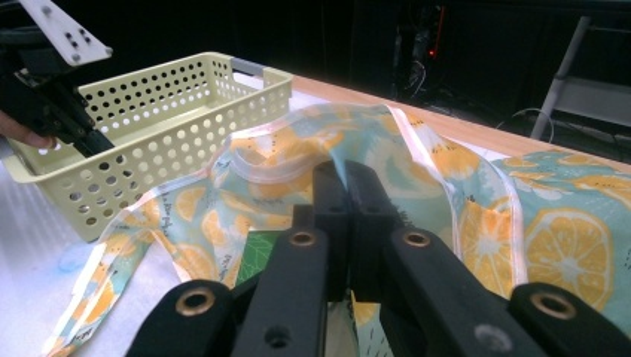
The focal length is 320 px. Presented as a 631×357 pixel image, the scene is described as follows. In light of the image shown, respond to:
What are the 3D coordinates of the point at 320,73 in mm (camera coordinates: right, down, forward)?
(30, -548, 1696)

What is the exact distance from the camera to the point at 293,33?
1598mm

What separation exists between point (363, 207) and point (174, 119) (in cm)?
49.2

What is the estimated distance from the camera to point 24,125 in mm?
273

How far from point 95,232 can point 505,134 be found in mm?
523

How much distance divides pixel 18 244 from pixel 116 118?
21.1 cm

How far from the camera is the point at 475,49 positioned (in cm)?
168.3

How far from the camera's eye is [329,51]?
154.9cm

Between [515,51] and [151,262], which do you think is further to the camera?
[515,51]

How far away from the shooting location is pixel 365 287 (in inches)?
3.25

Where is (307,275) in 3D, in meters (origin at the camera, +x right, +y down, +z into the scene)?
(-0.001, 0.019, 0.062)

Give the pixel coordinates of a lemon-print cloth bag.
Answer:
(521, 223)

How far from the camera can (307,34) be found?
1.578 metres

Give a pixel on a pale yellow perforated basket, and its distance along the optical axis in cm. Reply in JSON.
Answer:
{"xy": [149, 82], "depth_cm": 47.2}

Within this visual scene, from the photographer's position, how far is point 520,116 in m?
1.563

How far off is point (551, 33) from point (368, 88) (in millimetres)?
788

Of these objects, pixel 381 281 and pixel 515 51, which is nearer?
pixel 381 281

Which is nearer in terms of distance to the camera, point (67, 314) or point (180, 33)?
point (67, 314)

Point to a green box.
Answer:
[261, 249]

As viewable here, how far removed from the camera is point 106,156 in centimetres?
28.1
